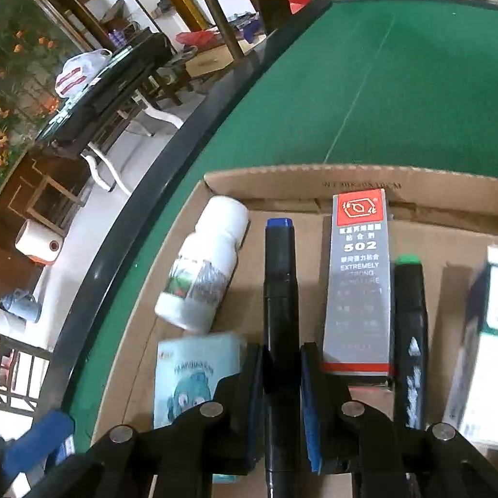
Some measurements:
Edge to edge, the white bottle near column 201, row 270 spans 1.3 inches.
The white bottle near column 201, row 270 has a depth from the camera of 6.3 inches.
